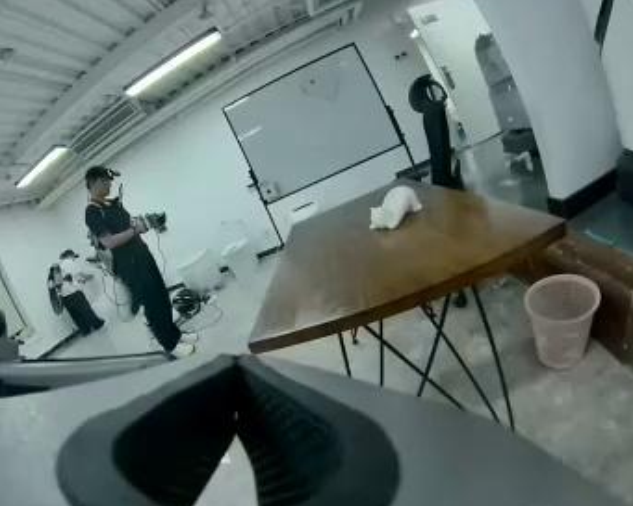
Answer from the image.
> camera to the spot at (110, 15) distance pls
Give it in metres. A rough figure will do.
1.42 m.
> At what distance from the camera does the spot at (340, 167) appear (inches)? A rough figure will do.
87 in.
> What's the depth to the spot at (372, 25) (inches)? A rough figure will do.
127 in.
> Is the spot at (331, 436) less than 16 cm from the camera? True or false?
True.
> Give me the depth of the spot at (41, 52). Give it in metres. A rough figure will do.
1.25 m.
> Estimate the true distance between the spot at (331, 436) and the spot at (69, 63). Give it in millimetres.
3282 mm.
